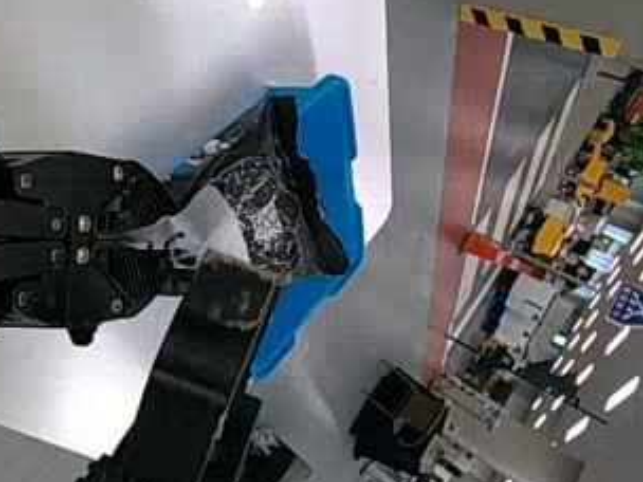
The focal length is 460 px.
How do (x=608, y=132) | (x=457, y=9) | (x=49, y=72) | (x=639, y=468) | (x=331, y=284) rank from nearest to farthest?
(x=49, y=72) → (x=331, y=284) → (x=457, y=9) → (x=639, y=468) → (x=608, y=132)

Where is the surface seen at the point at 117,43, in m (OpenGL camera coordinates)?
(-0.144, 0.140, -0.319)

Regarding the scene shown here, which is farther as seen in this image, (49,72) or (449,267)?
(449,267)

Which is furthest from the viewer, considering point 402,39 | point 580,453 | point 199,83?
point 580,453

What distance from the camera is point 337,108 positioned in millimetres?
452

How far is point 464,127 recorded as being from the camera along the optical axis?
11.102 ft

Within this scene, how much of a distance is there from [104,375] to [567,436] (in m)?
7.992

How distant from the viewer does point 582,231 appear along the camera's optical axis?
884.9 cm

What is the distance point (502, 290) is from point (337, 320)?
218.83 inches

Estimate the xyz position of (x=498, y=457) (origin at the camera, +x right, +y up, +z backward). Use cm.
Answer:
(250.8, -309.3, -650.1)

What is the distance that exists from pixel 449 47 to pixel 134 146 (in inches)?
103.38

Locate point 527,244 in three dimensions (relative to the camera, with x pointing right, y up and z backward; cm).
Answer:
(340.9, -5.5, -758.8)

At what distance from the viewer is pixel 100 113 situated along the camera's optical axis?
1.088ft

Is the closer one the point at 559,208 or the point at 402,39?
the point at 402,39

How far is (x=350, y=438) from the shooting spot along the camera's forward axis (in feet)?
15.651

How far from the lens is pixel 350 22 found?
1.693ft

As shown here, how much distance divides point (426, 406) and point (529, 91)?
3.137 meters

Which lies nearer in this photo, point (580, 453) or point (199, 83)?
point (199, 83)

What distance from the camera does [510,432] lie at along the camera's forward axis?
22.141 ft

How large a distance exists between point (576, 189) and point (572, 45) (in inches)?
280.45

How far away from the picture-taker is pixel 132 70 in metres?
0.337

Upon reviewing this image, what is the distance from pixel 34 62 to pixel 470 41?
9.799 feet

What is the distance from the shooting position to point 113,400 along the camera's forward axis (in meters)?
0.467
